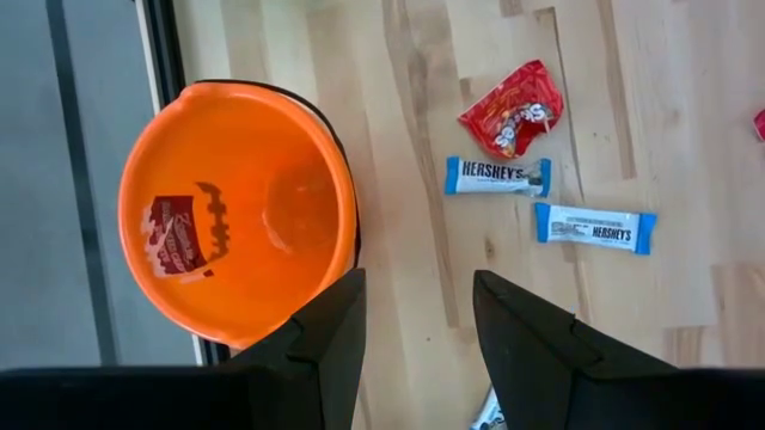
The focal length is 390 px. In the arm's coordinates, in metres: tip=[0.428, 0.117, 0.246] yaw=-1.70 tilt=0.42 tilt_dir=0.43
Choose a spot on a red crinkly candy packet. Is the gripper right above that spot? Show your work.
Red crinkly candy packet: pixel (516, 112)
Spot straight below the gripper: (462, 240)
Offset right in the picture ≈ 0.046 m
Offset up in the picture ≈ 0.106 m
Picture right, in the arm's axes = (cos(yaw), sin(yaw)) = (cos(-1.70), sin(-1.70)) = (-0.129, -0.992)
Picture up, in the arm's axes = (-sin(yaw), cos(yaw)) = (0.992, -0.129)
Move = offset right × picture right + offset up × picture up = 0.046 × (-0.129, -0.992) + 0.106 × (0.992, -0.129) = (0.099, -0.059) m
Target = tip + move = (0.428, 0.117) + (0.099, -0.059) = (0.527, 0.058) m
Distance to move = √(0.099² + (-0.059)²) = 0.115 m
Lined up (within 0.02 m)? 0.115 ≥ 0.02, so no
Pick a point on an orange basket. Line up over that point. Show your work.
Orange basket: pixel (240, 215)
Spot straight below the gripper: (462, 240)
Offset right in the picture ≈ -0.199 m
Offset up in the picture ≈ 0.024 m
Picture right, in the arm's axes = (cos(yaw), sin(yaw)) = (cos(-1.70), sin(-1.70)) = (-0.129, -0.992)
Picture up, in the arm's axes = (-sin(yaw), cos(yaw)) = (0.992, -0.129)
Move = offset right × picture right + offset up × picture up = -0.199 × (-0.129, -0.992) + 0.024 × (0.992, -0.129) = (0.049, 0.194) m
Target = tip + move = (0.428, 0.117) + (0.049, 0.194) = (0.477, 0.311) m
Distance to move = √(0.049² + 0.194²) = 0.200 m
Lined up before moving (within 0.02 m)? 0.200 ≥ 0.02, so no
